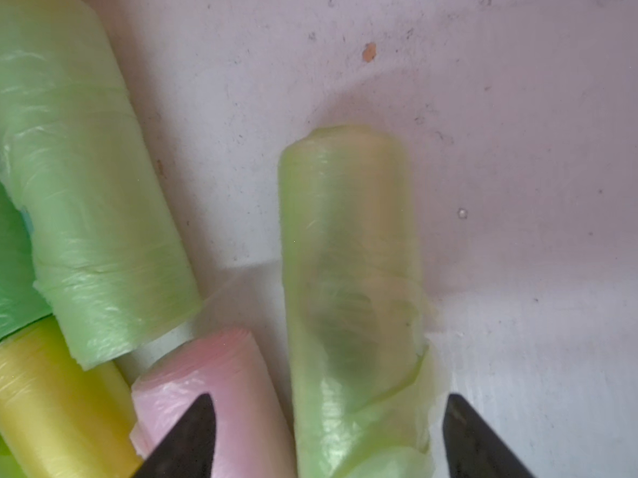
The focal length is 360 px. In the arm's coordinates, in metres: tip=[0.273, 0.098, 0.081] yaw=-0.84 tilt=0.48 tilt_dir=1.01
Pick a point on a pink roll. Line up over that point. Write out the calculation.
Pink roll: pixel (217, 365)
Spot straight below the gripper: (341, 368)
Error right in the picture ~ -0.048 m
Error up in the picture ~ -0.005 m
Picture right, in the arm's axes = (cos(yaw), sin(yaw)) = (cos(-0.84), sin(-0.84)) = (0.667, -0.745)
Picture up, in the arm's axes = (-sin(yaw), cos(yaw)) = (0.745, 0.667)
Move = error right * picture right + error up * picture up = -0.048 * (0.667, -0.745) + (-0.005) * (0.745, 0.667) = (-0.036, 0.032) m
New position = tip + move = (0.273, 0.098) + (-0.036, 0.032) = (0.237, 0.130) m
Distance to move = sqrt((-0.036)**2 + 0.032**2) = 0.048 m
Lined up before the move (within 0.02 m)? 0.048 >= 0.02, so no
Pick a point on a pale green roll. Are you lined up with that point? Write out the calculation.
Pale green roll: pixel (26, 34)
Spot straight below the gripper: (341, 368)
Error right in the picture ~ -0.118 m
Error up in the picture ~ 0.110 m
Picture right, in the arm's axes = (cos(yaw), sin(yaw)) = (cos(-0.84), sin(-0.84)) = (0.667, -0.745)
Picture up, in the arm's axes = (-sin(yaw), cos(yaw)) = (0.745, 0.667)
Move = error right * picture right + error up * picture up = -0.118 * (0.667, -0.745) + 0.110 * (0.745, 0.667) = (0.003, 0.161) m
New position = tip + move = (0.273, 0.098) + (0.003, 0.161) = (0.276, 0.259) m
Distance to move = sqrt(0.003**2 + 0.161**2) = 0.161 m
Lined up (within 0.02 m)? 0.161 >= 0.02, so no
